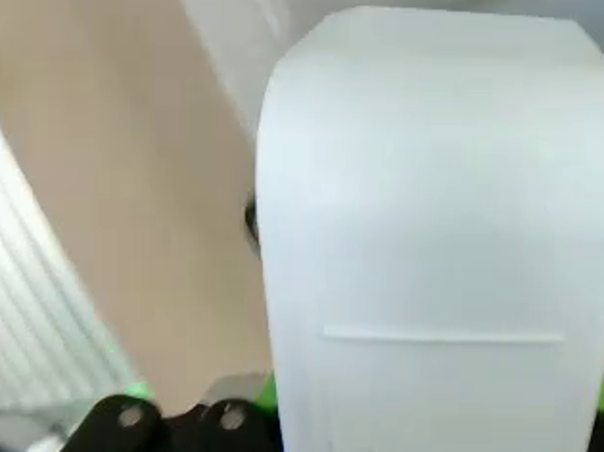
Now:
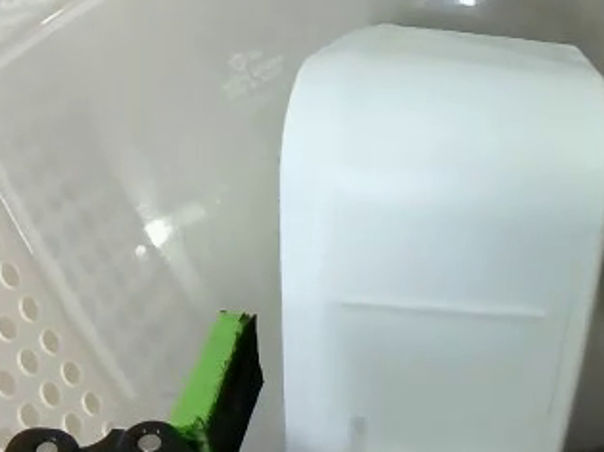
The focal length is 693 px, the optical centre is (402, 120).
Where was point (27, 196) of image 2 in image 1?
out of view
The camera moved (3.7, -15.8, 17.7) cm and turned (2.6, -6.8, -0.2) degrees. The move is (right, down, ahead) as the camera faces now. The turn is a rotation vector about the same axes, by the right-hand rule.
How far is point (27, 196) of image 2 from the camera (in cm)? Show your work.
In image 1: out of view, so can't triangulate
Depth: about 18.8 cm
